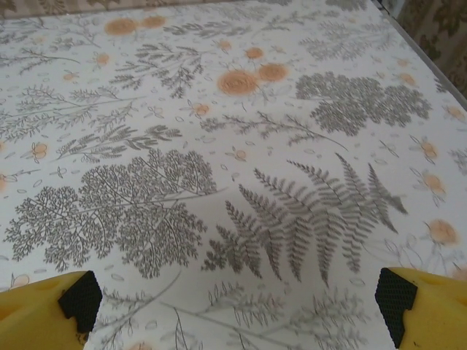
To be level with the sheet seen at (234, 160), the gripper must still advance 6.1 inches.
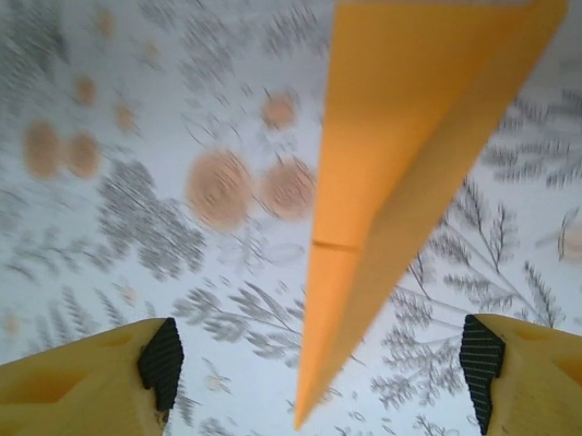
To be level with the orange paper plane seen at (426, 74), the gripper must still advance 4.2 inches.
